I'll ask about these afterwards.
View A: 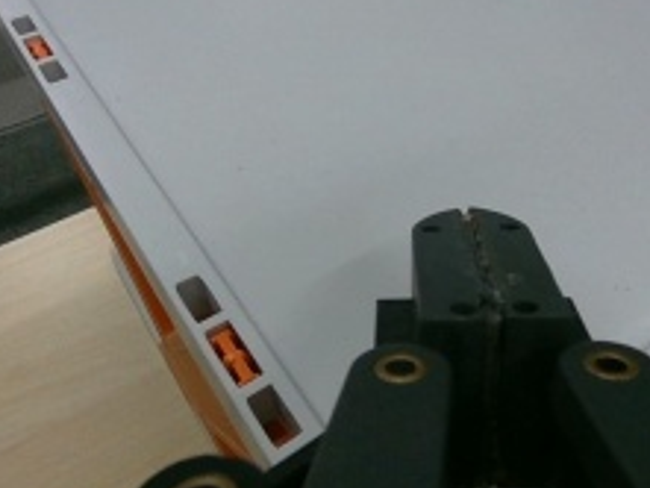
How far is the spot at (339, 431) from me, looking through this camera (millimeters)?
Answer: roughly 62 mm
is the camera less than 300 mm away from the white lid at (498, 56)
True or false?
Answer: true
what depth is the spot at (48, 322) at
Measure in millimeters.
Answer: roughly 330 mm
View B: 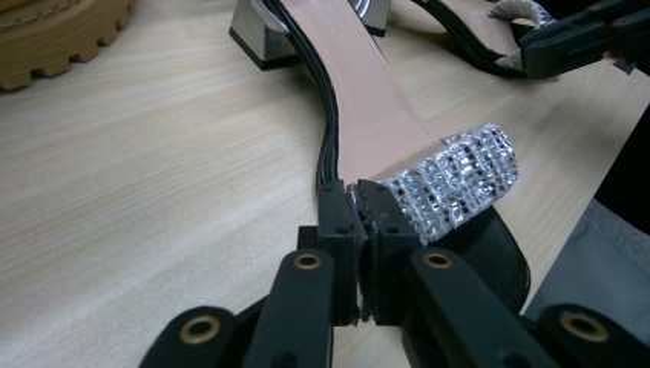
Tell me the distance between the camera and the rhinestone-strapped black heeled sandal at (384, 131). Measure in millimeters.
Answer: roughly 187 mm
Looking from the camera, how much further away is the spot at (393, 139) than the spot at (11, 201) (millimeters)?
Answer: roughly 63 mm
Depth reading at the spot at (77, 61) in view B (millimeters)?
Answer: roughly 174 mm
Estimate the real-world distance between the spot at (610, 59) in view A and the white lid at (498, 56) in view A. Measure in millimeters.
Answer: roughly 29 mm
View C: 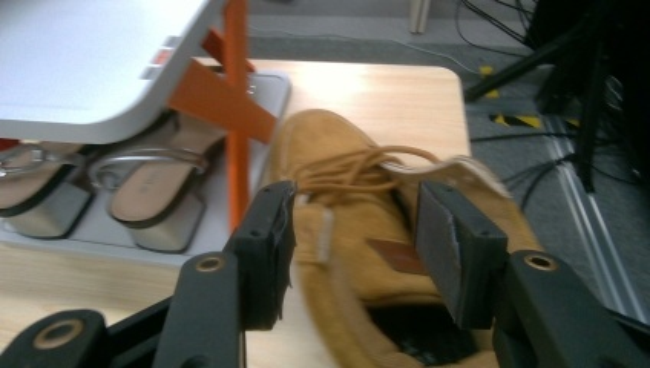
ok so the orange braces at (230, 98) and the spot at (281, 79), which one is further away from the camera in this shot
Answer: the spot at (281, 79)
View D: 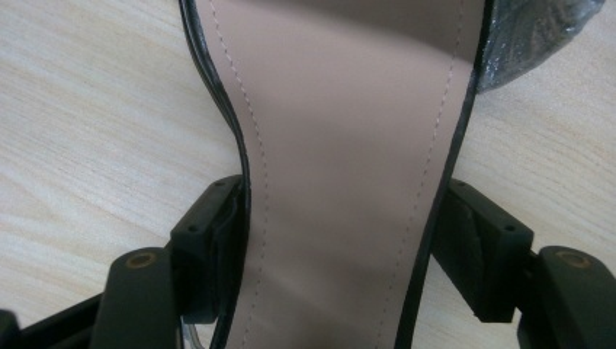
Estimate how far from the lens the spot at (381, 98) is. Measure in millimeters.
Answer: roughly 73 mm
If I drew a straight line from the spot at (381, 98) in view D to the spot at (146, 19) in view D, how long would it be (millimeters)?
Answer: roughly 78 mm
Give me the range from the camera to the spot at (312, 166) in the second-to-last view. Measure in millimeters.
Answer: roughly 264 mm
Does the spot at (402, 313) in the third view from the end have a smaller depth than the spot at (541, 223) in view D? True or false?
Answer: true
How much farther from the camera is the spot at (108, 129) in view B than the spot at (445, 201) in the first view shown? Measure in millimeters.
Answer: 40 mm
